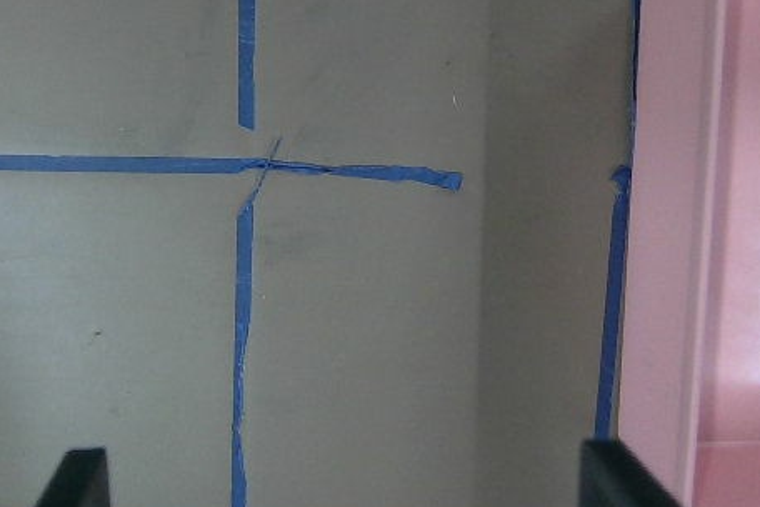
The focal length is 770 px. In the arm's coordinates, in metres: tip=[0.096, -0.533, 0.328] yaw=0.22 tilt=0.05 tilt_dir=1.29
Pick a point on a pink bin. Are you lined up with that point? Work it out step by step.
Pink bin: at (717, 346)
Where the gripper would land: (293, 244)
Error right in the picture ≈ 0.272 m
Error up in the picture ≈ -0.073 m
Picture right, in the arm's axes = (cos(yaw), sin(yaw)) = (cos(0.22), sin(0.22)) = (0.976, 0.218)
Picture up, in the arm's axes = (-sin(yaw), cos(yaw)) = (-0.218, 0.976)
Move = error right × picture right + error up × picture up = 0.272 × (0.976, 0.218) + (-0.073) × (-0.218, 0.976) = (0.281, -0.012) m
Target = tip + move = (0.096, -0.533) + (0.281, -0.012) = (0.377, -0.545) m
Length of the move = √(0.281² + (-0.012)²) = 0.281 m
Lined up (within 0.02 m)? 0.281 ≥ 0.02, so no
